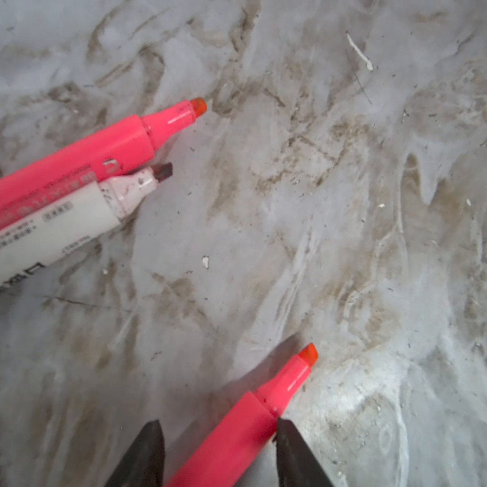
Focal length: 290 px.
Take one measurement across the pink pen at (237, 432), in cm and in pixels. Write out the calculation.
Real size ~ 1.5 cm
Endpoints: (222, 420), (260, 451)
Size in the image = sqrt((260 - 222)**2 + (451 - 420)**2) = 49 px
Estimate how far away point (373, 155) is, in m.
0.12
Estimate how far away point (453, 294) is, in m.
0.12
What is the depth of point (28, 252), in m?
0.09
